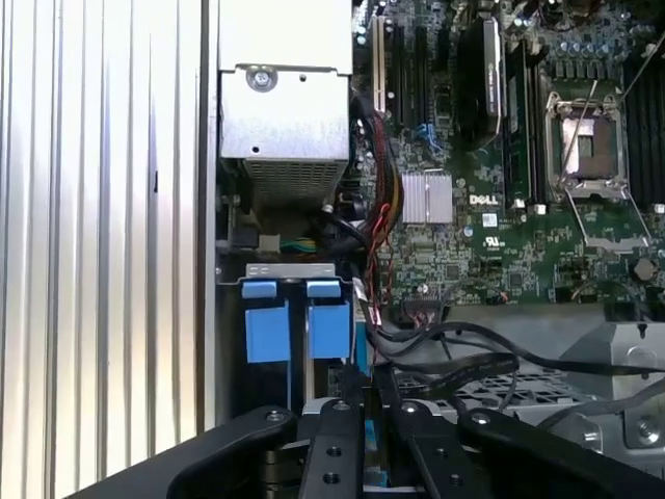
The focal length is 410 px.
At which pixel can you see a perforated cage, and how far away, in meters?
(540, 390), 0.307 meters

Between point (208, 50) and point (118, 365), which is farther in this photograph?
point (118, 365)

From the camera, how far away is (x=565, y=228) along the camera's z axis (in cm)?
37.3

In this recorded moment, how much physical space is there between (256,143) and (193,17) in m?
0.246

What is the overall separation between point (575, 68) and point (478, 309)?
9.47 inches

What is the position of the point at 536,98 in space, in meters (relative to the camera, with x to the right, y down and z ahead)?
(0.185, -0.141, 0.368)

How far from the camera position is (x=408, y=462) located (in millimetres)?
90

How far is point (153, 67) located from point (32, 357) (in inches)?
10.33

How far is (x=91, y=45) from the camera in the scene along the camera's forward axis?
0.350 meters

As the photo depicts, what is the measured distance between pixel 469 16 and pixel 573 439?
1.060ft

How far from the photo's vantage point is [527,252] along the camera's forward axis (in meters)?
0.368

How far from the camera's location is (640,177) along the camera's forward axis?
0.378 m

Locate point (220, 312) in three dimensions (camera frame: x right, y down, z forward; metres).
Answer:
(-0.057, 0.029, 0.210)

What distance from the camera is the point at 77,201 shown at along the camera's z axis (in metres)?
0.340

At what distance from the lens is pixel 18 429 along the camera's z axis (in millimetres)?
323

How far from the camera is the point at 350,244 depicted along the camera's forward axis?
29.5 centimetres

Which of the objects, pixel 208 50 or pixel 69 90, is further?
pixel 69 90

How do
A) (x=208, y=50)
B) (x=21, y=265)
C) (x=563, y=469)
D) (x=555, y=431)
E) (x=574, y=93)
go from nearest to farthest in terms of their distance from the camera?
(x=563, y=469)
(x=208, y=50)
(x=555, y=431)
(x=21, y=265)
(x=574, y=93)
